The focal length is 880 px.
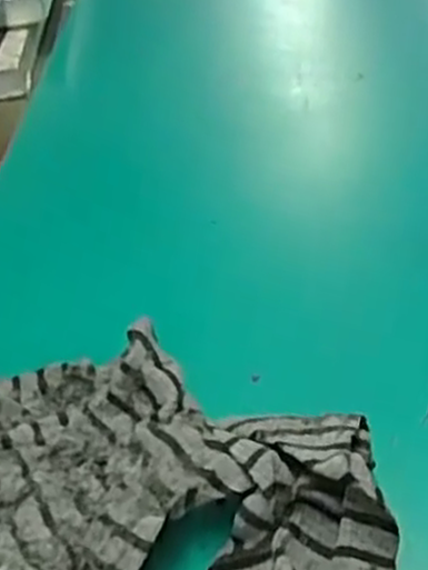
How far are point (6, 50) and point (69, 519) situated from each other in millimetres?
415

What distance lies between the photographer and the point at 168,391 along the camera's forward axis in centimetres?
28.9

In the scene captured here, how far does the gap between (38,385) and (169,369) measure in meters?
0.059

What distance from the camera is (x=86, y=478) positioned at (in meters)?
0.282

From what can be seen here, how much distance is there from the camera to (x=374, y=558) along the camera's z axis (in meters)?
0.243

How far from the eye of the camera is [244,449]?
26.4cm

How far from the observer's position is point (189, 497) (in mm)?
254

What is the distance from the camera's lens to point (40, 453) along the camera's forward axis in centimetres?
28.5

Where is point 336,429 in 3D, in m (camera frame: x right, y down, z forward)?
(0.038, 0.045, 0.269)

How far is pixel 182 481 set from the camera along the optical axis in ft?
0.846

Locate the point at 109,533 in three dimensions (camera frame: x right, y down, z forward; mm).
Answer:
(-31, 73, 254)

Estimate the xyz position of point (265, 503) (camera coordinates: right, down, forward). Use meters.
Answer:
(0.015, 0.064, 0.252)

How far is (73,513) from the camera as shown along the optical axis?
269 millimetres

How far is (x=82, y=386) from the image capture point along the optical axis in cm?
32.7
